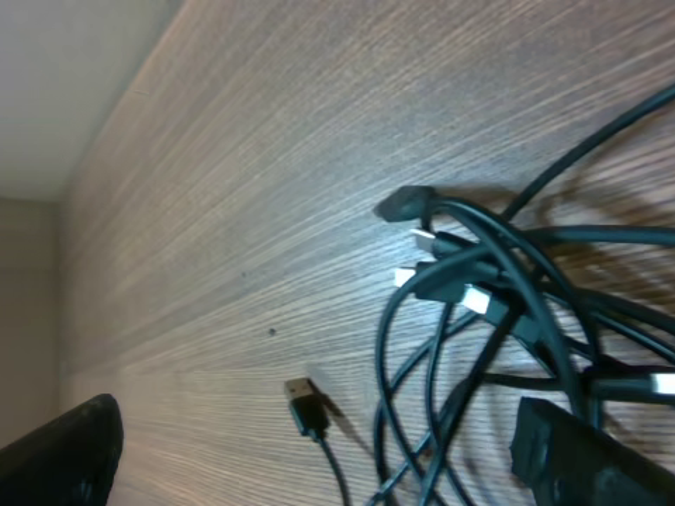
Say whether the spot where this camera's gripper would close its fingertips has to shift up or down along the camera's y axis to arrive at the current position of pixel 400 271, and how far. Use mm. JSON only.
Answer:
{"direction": "up", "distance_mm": 27}

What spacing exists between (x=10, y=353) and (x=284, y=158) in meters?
0.64

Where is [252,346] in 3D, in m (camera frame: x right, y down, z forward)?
(-0.051, 0.055, 0.269)

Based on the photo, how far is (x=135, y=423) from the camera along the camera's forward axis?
42.0cm

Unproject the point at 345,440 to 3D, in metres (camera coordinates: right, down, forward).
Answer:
(0.003, 0.086, 0.208)

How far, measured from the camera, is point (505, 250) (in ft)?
0.39

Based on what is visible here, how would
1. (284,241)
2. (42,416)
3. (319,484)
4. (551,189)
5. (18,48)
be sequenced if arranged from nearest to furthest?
(551,189) → (319,484) → (284,241) → (18,48) → (42,416)

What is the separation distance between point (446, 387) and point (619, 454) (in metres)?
0.10

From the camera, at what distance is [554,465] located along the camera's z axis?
0.08 m

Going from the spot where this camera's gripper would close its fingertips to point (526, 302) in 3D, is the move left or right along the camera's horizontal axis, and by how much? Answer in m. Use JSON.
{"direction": "right", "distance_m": 0.054}

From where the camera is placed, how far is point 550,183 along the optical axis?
14.2 centimetres

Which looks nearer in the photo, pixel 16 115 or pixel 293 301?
pixel 293 301

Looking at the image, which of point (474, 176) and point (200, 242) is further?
point (200, 242)

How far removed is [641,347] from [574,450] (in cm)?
6.2

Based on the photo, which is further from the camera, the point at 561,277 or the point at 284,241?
the point at 284,241

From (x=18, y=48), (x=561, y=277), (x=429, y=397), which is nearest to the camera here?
(x=561, y=277)

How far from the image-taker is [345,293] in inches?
8.28

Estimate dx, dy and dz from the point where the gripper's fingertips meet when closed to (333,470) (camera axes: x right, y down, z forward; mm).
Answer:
(1, 65, 114)

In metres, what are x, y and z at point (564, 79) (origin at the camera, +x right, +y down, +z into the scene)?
(0.069, -0.053, 0.139)

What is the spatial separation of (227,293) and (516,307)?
0.673 feet

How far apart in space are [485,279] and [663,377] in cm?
4.6

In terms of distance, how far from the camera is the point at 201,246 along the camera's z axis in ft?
1.05

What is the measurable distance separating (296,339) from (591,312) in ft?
0.48

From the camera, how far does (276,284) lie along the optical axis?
0.25 meters

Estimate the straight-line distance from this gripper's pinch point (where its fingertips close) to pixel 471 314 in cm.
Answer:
8.2

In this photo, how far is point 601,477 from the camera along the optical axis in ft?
0.23

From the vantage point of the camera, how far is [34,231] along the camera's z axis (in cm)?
70.5
